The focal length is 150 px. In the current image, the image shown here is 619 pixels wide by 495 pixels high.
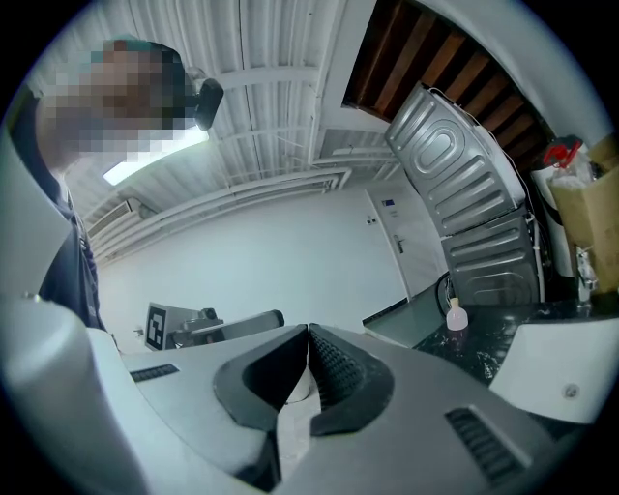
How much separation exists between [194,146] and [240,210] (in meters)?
1.099

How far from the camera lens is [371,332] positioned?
1.734 m

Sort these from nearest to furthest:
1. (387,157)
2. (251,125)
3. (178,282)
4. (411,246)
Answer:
(251,125), (178,282), (387,157), (411,246)

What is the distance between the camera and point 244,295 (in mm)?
1859

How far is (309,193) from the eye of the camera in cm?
230.9

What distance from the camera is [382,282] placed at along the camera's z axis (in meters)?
2.136

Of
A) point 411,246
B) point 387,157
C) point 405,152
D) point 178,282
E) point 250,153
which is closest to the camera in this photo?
point 405,152

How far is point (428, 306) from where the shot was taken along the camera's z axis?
174.6 cm

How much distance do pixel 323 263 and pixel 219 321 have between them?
1926 millimetres

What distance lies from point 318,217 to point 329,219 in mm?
174

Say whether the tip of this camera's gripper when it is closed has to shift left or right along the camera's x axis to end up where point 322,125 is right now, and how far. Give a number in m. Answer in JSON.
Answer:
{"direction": "right", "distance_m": 0.151}

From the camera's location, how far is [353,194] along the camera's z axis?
241.9 cm

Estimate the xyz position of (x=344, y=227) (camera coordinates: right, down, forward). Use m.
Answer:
(0.565, -0.374, 2.250)

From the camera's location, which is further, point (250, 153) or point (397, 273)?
point (397, 273)

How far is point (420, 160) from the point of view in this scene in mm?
678

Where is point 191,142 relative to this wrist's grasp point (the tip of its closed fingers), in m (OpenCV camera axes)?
(-1.005, -0.994, 0.773)

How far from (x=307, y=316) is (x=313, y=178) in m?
2.001

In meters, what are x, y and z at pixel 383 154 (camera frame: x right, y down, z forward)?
(1.195, -1.563, 1.940)

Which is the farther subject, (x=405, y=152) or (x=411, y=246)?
(x=411, y=246)

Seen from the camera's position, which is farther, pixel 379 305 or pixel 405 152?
pixel 379 305

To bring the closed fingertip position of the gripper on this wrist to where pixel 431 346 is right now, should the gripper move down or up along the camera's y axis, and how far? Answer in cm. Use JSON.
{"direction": "down", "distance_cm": 25.1}

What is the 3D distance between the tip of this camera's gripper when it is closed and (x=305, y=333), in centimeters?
1.2

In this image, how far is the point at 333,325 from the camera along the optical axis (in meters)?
1.918

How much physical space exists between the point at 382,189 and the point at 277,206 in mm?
2036

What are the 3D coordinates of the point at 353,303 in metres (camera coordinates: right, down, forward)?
(0.649, 0.759, 2.016)

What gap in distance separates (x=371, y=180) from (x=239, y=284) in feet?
9.685

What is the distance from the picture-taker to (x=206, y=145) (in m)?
1.222
